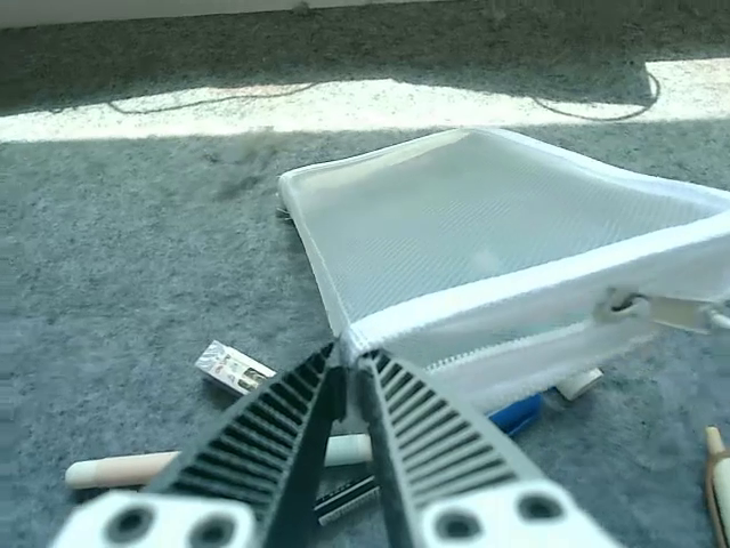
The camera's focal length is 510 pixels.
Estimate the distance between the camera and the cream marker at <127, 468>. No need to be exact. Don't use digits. Twenty-three centimetres.
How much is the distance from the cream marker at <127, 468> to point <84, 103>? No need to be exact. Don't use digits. Twenty-nine centimetres.
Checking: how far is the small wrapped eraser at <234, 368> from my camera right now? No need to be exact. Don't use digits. Twenty-five centimetres.
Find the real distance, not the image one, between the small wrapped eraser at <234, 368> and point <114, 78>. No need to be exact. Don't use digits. Twenty-nine centimetres.
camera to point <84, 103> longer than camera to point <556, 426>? Yep.
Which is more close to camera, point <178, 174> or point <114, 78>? Point <178, 174>.
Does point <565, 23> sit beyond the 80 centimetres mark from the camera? Nope.
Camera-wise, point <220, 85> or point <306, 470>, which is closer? Point <306, 470>.
